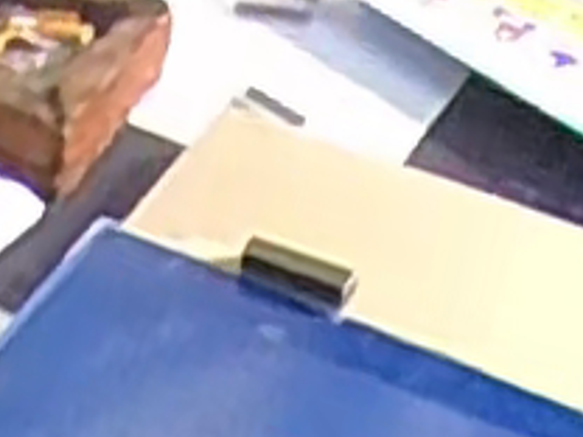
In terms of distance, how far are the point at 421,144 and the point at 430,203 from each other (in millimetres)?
46

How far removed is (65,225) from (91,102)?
4.9 centimetres

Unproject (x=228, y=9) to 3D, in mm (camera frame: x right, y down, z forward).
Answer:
(-29, -96, 766)

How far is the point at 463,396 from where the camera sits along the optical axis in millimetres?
559

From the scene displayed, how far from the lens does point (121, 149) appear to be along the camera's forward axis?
70.0cm

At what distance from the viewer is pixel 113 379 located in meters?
0.55

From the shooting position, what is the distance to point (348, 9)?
0.75 meters

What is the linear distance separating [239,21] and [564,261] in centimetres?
20.4

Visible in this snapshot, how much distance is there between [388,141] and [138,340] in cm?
21.7

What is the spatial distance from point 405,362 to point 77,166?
15.6 cm

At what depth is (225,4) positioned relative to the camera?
0.77 metres

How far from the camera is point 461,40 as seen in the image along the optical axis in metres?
0.72

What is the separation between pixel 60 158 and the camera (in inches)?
24.94

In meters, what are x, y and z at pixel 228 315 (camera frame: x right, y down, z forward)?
(-0.022, 0.034, 0.578)

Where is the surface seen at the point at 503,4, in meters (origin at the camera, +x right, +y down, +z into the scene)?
(0.093, -0.094, 0.750)

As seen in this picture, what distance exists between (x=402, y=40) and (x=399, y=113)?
32mm

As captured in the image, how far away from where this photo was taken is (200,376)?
549mm

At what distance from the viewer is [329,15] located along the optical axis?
75.0cm
